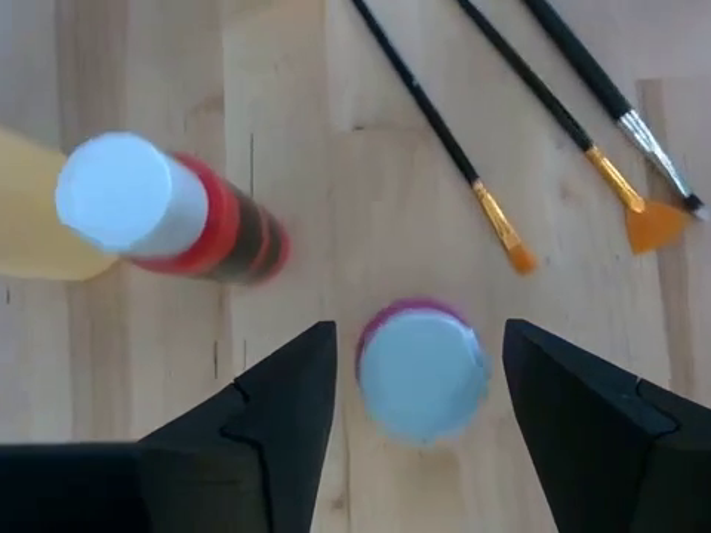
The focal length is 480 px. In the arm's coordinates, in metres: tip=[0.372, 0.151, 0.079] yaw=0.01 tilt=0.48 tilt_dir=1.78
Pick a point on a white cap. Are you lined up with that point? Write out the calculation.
White cap: at (419, 369)
Going straight down, the gripper lands at: (432, 344)
Error right in the image ≈ -0.002 m
Error up in the image ≈ -0.005 m
Image right, in the arm's axes = (cos(yaw), sin(yaw)) = (cos(0.01), sin(0.01)) = (1.000, 0.010)
Image up, in the arm's axes = (-sin(yaw), cos(yaw)) = (-0.010, 1.000)
Move = error right × image right + error up × image up = -0.002 × (1.000, 0.010) + (-0.005) × (-0.010, 1.000) = (-0.002, -0.005) m
Target = tip + move = (0.372, 0.151) + (-0.002, -0.005) = (0.370, 0.146) m
Distance to move = √((-0.002)² + (-0.005)²) = 0.005 m
Lined up (within 0.02 m)? 0.005 < 0.02, so yes
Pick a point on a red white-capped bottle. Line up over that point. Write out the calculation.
Red white-capped bottle: at (157, 208)
Going straight down, the gripper lands at: (432, 344)
Error right in the image ≈ -0.060 m
Error up in the image ≈ 0.030 m
Image right, in the arm's axes = (cos(yaw), sin(yaw)) = (cos(0.01), sin(0.01)) = (1.000, 0.010)
Image up, in the arm's axes = (-sin(yaw), cos(yaw)) = (-0.010, 1.000)
Move = error right × image right + error up × image up = -0.060 × (1.000, 0.010) + 0.030 × (-0.010, 1.000) = (-0.060, 0.029) m
Target = tip + move = (0.372, 0.151) + (-0.060, 0.029) = (0.312, 0.180) m
Distance to move = √((-0.060)² + 0.029²) = 0.067 m
Lined up to begin with (within 0.02 m)? 0.067 ≥ 0.02, so no
